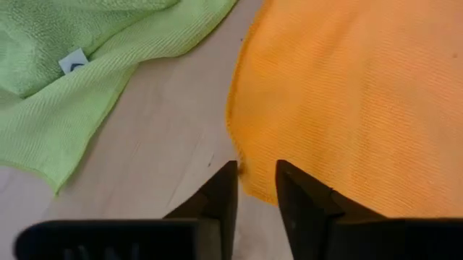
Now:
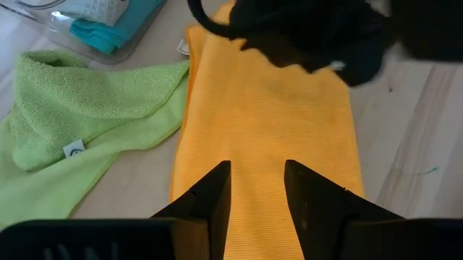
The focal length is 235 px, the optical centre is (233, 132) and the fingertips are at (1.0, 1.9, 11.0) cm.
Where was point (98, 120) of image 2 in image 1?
[99, 15]
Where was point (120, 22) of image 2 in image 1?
out of view
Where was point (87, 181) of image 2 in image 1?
[99, 107]
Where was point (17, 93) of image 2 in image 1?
out of view
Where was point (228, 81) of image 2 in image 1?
out of view
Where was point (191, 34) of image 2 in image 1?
out of view
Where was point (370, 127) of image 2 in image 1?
out of view
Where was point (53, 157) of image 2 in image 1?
[49, 76]
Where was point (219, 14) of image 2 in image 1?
out of view
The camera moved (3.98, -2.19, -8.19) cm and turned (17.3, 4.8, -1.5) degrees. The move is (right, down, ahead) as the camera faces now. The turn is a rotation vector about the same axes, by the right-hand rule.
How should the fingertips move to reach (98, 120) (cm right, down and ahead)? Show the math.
Match in image 1: (99, 15)
Lens distortion: small
Corrected for the turn = (99, 15) rotated by (-17.3, -4.8, 1.5) degrees = (89, 87)
Parallax in y = 87 - 120 = -33 px
Pixels from centre = 87 - 132 = -45 px
Depth = (focal length × move down - pixels from centre × move ahead) / parallax = (235 × (-2.19) - (-45) × (-8.19)) / (-33) = (-514.65 - 368.55) / (-33) = -883.2 / (-33) = 26.8 cm
Right of the camera = (x - centre x) × depth / focal length = (98 - 233) × 26.8 / 235 = -15.4 cm
Down from the camera = (y - centre y) × depth / focal length = (120 - 132) × 26.8 / 235 = -1.4 cm
Offset = (right, down, depth) - fingertips = (-15.4, -1.4, 26.8) - (1.0, 1.9, 11.0) = (-16.4, -3.3, 15.8) cm
Between the fingers? no
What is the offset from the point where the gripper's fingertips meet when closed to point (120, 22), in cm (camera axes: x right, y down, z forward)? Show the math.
Match in image 1: out of view, so can't triangulate
Depth ≈ 27.1 cm
Right of the camera ≈ -13.2 cm
Down from the camera ≈ -12.8 cm
Offset = (right, down, depth) - fingertips = (-13.2, -12.8, 27.1) - (1.0, 1.9, 11.0) = (-14.2, -14.7, 16.1) cm
Between the fingers? no
